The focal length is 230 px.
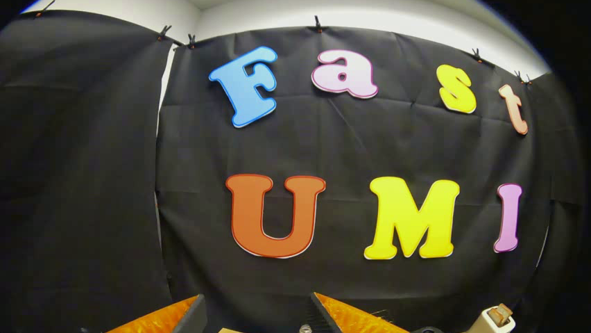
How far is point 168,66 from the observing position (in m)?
0.72

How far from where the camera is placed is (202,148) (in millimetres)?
697

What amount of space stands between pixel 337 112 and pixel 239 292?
727mm

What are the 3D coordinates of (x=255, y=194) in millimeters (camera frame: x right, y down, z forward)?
(-121, 95, 659)

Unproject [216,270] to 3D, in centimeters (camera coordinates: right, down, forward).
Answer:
(-25.8, 38.3, 62.0)

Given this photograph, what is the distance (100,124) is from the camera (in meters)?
0.46

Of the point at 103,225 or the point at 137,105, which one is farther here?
the point at 137,105

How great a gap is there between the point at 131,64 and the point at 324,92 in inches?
26.56

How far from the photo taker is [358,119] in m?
0.66

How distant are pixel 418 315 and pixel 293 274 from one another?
512mm

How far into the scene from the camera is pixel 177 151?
0.69m

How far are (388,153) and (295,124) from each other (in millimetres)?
298

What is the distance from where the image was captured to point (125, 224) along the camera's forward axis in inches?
20.38

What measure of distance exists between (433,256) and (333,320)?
0.68 meters

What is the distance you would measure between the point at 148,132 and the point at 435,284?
1161 mm

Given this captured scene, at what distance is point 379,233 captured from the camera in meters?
0.60

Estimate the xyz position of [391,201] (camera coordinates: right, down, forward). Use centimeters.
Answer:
(29.1, 10.8, 61.4)

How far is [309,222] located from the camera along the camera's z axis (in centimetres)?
63.2

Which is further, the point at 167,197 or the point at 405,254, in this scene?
the point at 167,197

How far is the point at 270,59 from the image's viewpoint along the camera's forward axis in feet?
2.31
